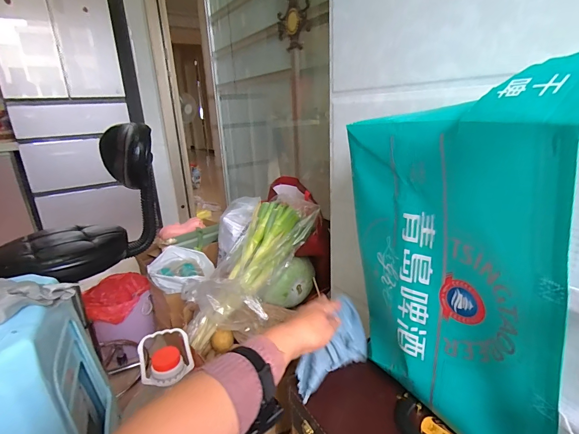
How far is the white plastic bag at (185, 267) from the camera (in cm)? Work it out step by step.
Edges: (202, 252), (163, 291)
True span ≈ 22.3 cm
Span in pixels = √((202 - 163)² + (291 - 252)²) = 55 px
Focal length ≈ 320 px
Distance = focal length · true span / span in pixels = 320 · 22.3 / 55 = 129.7 cm
